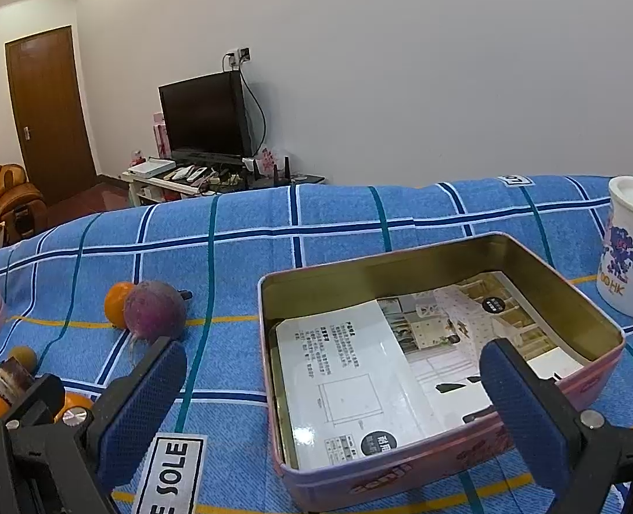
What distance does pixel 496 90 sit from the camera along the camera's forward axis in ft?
3.198

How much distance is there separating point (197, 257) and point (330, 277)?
5.15 inches

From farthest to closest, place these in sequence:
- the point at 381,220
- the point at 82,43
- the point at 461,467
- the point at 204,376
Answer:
1. the point at 82,43
2. the point at 381,220
3. the point at 204,376
4. the point at 461,467

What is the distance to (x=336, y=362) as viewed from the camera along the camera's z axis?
0.230 meters

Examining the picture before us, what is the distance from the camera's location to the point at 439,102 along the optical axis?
3.691 feet

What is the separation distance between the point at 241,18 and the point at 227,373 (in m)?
1.817

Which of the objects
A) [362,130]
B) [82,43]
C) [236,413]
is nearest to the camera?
[236,413]

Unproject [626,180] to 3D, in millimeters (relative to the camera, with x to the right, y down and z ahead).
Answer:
(273, -63, 220)

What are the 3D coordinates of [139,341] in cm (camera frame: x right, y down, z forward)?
(-14.6, 7.1, 26.4)

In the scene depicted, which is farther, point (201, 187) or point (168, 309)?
point (201, 187)

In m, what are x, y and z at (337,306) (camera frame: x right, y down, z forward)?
(0.016, 0.038, 0.273)

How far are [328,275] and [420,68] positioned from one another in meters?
1.146

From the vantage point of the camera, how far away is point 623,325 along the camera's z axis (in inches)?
8.06

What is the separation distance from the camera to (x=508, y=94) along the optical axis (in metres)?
0.953

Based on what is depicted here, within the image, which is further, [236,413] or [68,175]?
[68,175]

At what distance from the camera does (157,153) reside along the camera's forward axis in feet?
8.311

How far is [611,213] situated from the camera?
0.217 m

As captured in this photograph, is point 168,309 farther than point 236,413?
Yes

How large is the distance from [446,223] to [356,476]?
23.8 cm

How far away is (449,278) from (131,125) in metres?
3.212

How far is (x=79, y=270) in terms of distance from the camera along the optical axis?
0.312 m

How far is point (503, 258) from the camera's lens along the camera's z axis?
26.9 centimetres

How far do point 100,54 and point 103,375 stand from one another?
3.818 metres
